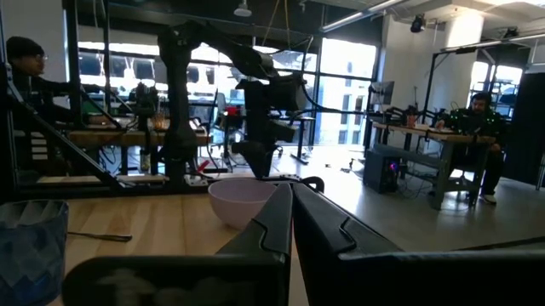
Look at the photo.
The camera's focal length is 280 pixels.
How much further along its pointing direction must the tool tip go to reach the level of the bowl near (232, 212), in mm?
about 359 millimeters
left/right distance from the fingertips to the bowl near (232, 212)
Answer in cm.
left: 8.6 centimeters
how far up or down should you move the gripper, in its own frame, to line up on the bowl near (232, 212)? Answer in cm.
down: 23.9 centimeters
